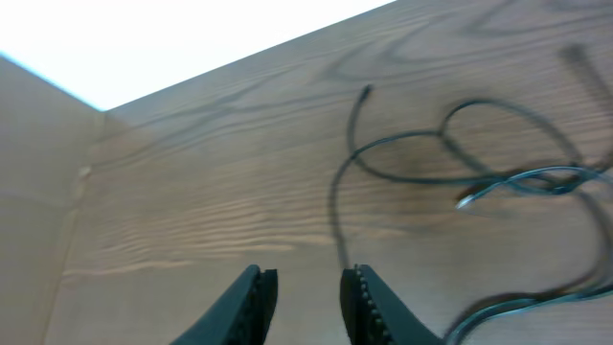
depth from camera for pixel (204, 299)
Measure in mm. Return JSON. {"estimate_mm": 405}
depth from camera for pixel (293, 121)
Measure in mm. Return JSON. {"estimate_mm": 458}
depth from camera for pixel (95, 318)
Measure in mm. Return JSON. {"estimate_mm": 464}
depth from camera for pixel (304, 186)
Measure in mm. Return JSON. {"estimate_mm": 410}
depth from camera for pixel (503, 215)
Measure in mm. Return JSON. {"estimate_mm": 310}
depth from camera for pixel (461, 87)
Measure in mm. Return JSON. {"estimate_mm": 377}
